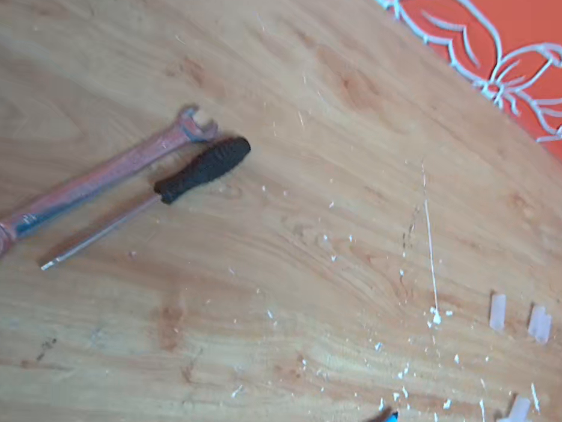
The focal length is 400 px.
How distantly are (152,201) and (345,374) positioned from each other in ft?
0.598

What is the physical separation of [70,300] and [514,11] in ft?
1.922

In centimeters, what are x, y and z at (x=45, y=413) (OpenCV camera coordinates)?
(-11.3, 9.6, 23.7)

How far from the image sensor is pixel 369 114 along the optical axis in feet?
1.431

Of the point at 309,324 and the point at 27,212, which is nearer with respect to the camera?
the point at 27,212

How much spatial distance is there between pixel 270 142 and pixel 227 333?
0.153m

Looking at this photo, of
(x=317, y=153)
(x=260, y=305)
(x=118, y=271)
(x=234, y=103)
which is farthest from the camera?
(x=317, y=153)

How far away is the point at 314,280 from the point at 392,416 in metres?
0.121

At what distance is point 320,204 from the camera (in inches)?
14.22

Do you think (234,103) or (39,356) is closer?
(39,356)

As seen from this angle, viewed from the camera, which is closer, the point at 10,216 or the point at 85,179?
the point at 10,216

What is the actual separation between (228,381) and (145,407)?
0.157ft

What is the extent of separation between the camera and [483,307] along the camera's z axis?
418 millimetres

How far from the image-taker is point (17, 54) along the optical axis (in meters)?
0.297

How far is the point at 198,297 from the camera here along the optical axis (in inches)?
11.35

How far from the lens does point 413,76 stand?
0.502 m

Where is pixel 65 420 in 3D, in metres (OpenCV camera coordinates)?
(-0.106, 0.101, 0.239)

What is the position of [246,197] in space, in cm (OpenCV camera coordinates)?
(-2.2, -1.0, 33.2)

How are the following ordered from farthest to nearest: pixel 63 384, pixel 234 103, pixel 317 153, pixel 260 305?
pixel 317 153 → pixel 234 103 → pixel 260 305 → pixel 63 384

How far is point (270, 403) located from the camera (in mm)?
282

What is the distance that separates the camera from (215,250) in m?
0.305

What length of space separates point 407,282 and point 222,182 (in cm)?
19.1

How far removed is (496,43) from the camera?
55.5cm
